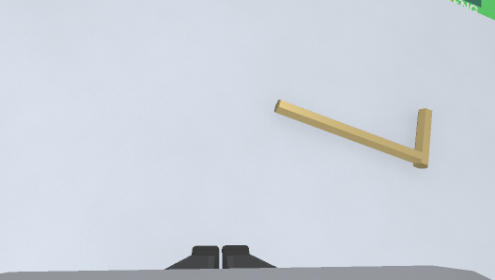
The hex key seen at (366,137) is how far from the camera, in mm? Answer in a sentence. Relative to the camera, the hex key seen at (366,137) sits at a depth of 160 millimeters.
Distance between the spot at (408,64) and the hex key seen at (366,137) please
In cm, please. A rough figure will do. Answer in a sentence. The Euclidean distance from the spot at (408,64) to the hex key seen at (366,137) measures 4 centimeters.
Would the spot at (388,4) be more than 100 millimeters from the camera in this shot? yes
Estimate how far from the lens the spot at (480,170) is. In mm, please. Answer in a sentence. Measured from the camera, the spot at (480,170) is 176 millimeters away.
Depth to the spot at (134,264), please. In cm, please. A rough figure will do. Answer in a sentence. From the lens, the spot at (134,264) is about 13 centimeters away.
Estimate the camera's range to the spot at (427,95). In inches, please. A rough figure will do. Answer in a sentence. From where the picture was taken, the spot at (427,95) is about 7 inches away.
